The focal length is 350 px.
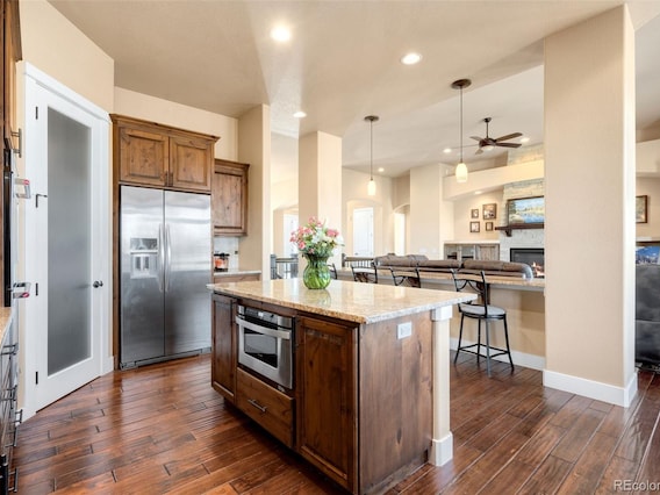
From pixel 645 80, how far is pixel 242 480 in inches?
239

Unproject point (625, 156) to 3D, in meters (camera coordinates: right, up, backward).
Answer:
(2.28, 0.70, -2.77)

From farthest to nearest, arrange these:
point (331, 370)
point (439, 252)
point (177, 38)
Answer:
point (439, 252)
point (177, 38)
point (331, 370)

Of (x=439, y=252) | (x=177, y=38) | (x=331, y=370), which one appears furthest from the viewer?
(x=439, y=252)

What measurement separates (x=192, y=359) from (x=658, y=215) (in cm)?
785

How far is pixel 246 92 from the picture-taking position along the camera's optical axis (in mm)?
4152

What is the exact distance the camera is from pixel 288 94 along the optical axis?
4.23m

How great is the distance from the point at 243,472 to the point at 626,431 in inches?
97.8

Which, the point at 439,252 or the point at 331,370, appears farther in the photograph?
the point at 439,252

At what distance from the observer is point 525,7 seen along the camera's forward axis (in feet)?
8.97

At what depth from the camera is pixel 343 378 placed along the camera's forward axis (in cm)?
166

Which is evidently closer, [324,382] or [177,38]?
[324,382]

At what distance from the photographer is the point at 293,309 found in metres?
1.99

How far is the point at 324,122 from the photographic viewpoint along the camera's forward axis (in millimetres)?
5181

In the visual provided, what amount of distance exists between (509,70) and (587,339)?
9.08 ft

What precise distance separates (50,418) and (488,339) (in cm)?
376

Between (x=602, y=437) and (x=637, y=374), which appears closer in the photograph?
(x=602, y=437)

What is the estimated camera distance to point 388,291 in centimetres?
245

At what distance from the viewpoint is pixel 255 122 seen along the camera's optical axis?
15.4 ft

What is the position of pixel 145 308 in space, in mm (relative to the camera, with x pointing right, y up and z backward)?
(-1950, -645, -3585)

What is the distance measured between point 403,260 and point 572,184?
2.06 meters

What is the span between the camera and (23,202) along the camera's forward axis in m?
2.47

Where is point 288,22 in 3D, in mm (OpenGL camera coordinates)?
(-349, 1872, -2876)
